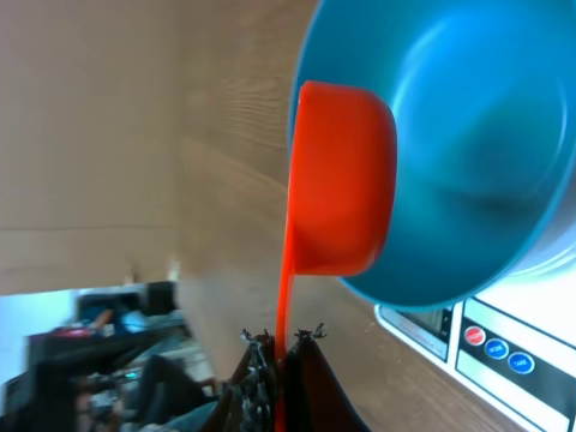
Of the spot at pixel (502, 325) and the spot at pixel (76, 270), which has the smaller depth?
[A] the spot at pixel (76, 270)
[B] the spot at pixel (502, 325)
[B]
Of the spot at pixel (258, 237) and the spot at pixel (546, 377), which has the smaller depth?
[A] the spot at pixel (258, 237)
[B] the spot at pixel (546, 377)
[B]
Of the spot at pixel (451, 413) and the spot at pixel (117, 39), which has the smaller depth?
[A] the spot at pixel (451, 413)
[B] the spot at pixel (117, 39)
[A]
Quick sanity check: the spot at pixel (437, 72) more than 50 centimetres out from the camera?
[A] No
[B] Yes
[A]
The spot at pixel (117, 39) from the spot at pixel (451, 413), distance?
[A] 85.9 centimetres
[B] 20.2 centimetres
[C] 41.6 centimetres
[D] 177.2 centimetres
[A]
